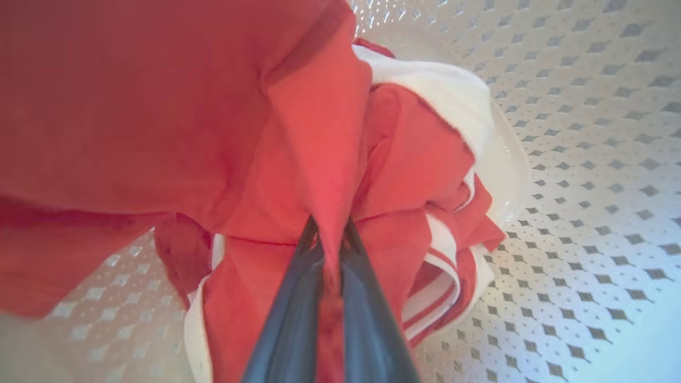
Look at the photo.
(1) Which is nearer in depth, the surface at <600, 320> or the surface at <165, 261>?
Solution: The surface at <600, 320>
(2) Distance from camera to the surface at <538, 173>: does it exceed 0.079 m? Yes or no?
Solution: Yes
(3) Range to the surface at <166, 341> (m)?
Solution: 0.166 m
(4) What's the distance from my viewpoint to the surface at <584, 328> (m)?
Solution: 0.121 m
(5) How far from the camera would you say the surface at <571, 179> is (m)?
Solution: 0.141 m
(6) Looking at this photo, what's the depth of the surface at <60, 315> (m)?
Solution: 0.122 m
